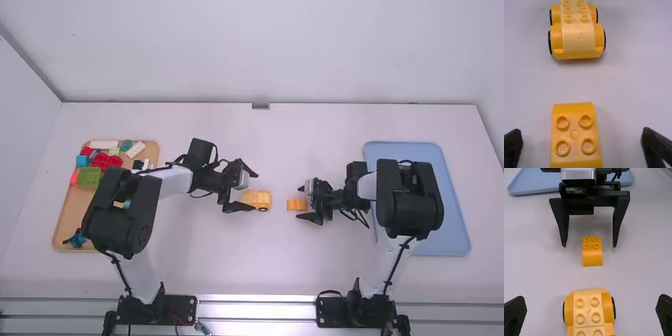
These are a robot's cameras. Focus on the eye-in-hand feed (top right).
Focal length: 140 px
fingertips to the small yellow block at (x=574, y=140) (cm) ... 1
